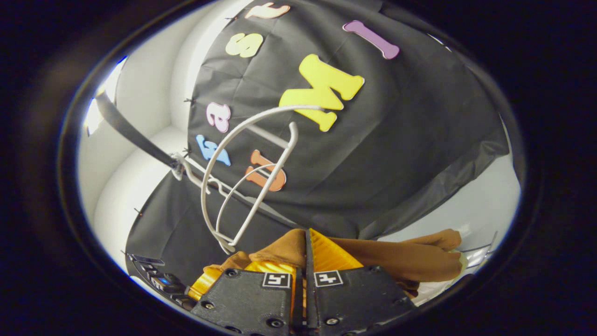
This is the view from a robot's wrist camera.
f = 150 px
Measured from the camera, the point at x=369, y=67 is 46 cm away.
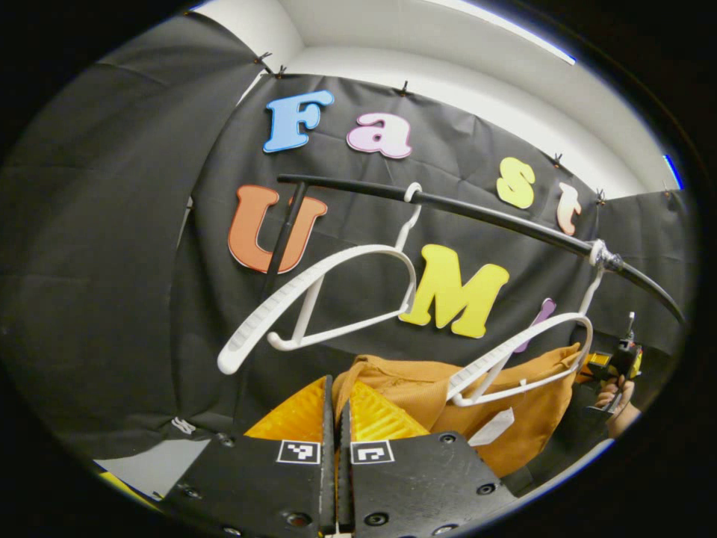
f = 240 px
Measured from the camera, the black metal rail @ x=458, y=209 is 22 cm away.
